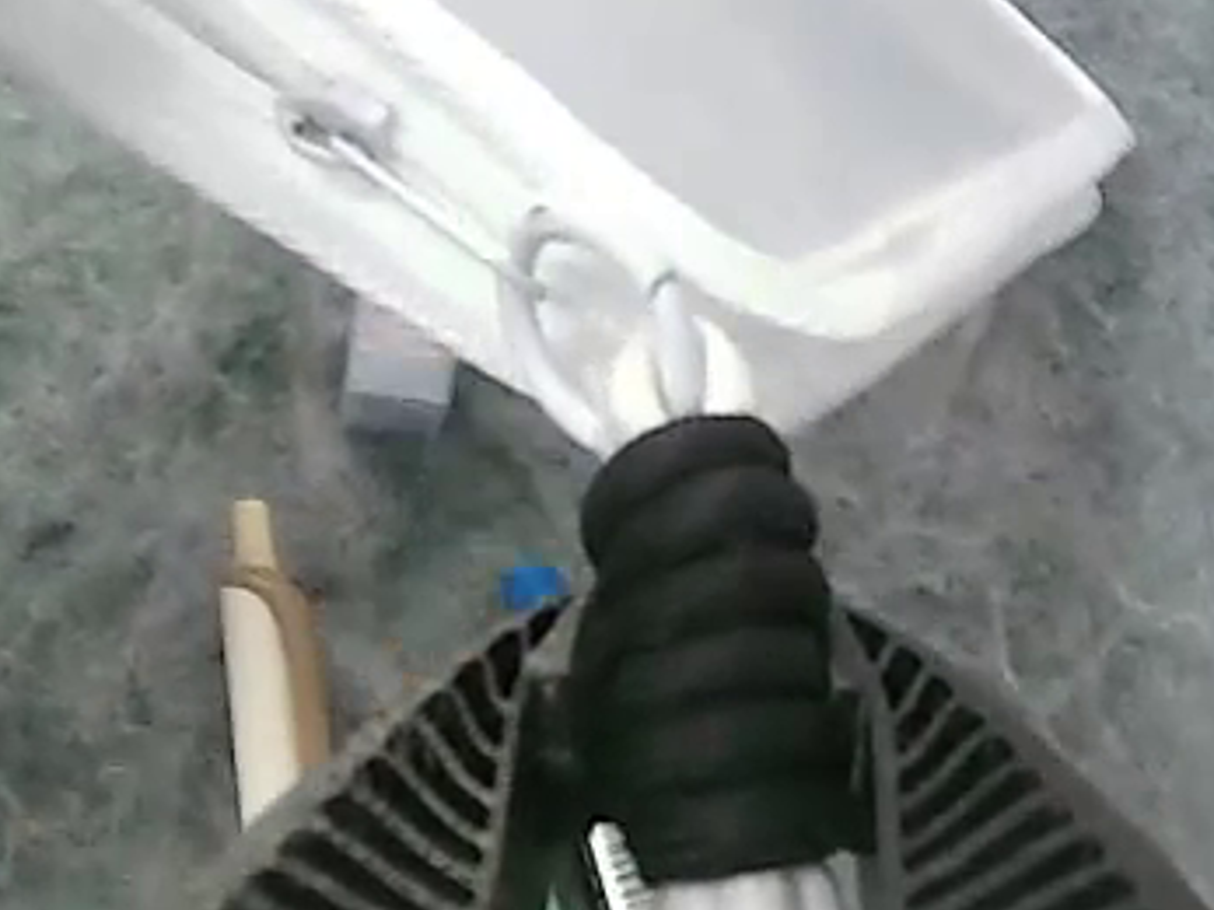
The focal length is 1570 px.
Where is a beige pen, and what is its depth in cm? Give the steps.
Position in the image: (278, 670)
Edges: (225, 664), (319, 656)
Size in the image = sqrt((319 - 225)^2 + (664 - 656)^2) = 94 px
Real size ≈ 1.3 cm
Distance from the camera = focal length * real size / size in the image = 1570 * 1.3 / 94 = 21.7 cm
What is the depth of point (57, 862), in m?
0.223
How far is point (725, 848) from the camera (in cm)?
11.2
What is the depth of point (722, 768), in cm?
11.4
